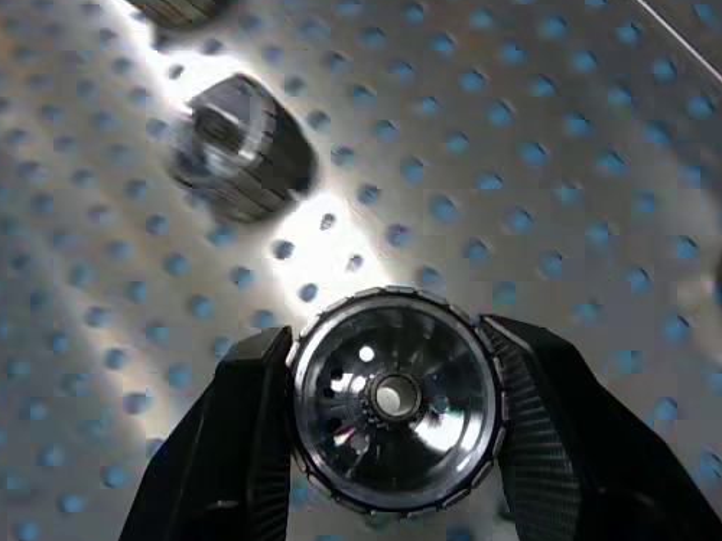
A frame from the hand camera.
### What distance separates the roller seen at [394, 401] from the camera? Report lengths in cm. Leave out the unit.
9.3

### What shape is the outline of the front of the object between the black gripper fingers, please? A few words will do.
Round, like a circle

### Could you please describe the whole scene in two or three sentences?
A black two-fingered gripper holds a shiny, dark round part with a hole in its center. Below it is a silvery metal surface dotted with rows of small holes, with bright reflections across it. Another dark, cylinder-like part lies on the surface, and part of a further object shows at the top edge.

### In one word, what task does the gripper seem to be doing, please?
Grasping

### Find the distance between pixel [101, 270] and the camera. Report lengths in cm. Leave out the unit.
18.7

